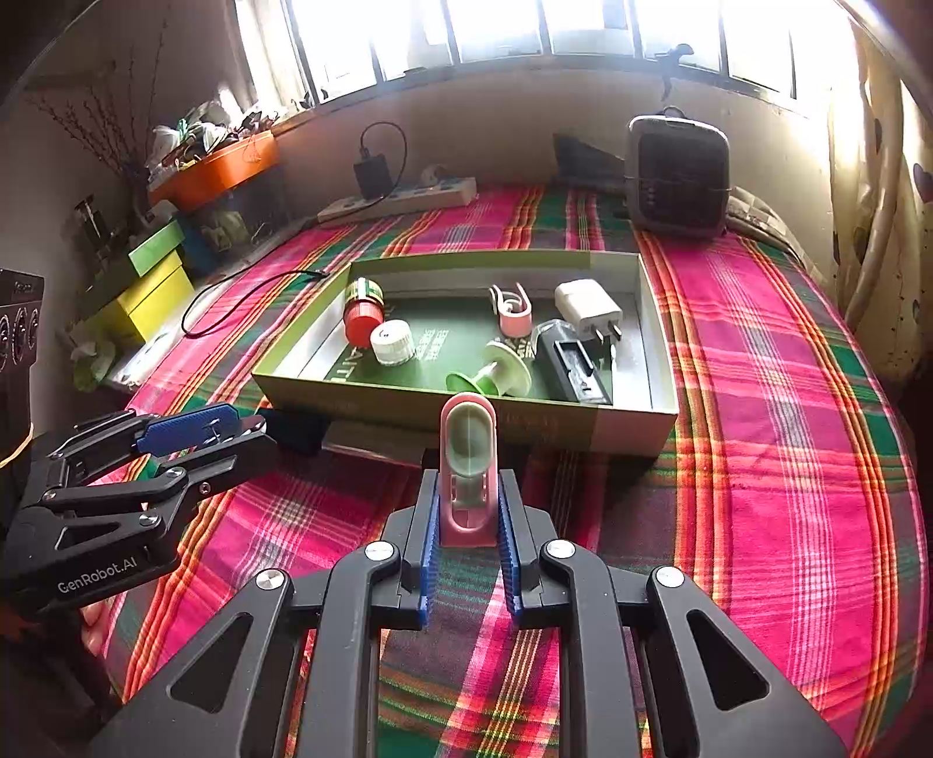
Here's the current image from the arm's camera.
Sorting items by how far they are from the camera, farthest first, does the red cap @ column 364, row 314 come after the pink clip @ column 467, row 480? -> no
If the pink clip and the red cap @ column 364, row 314 were towed in a line straight toward the camera, would the pink clip be in front? -> yes
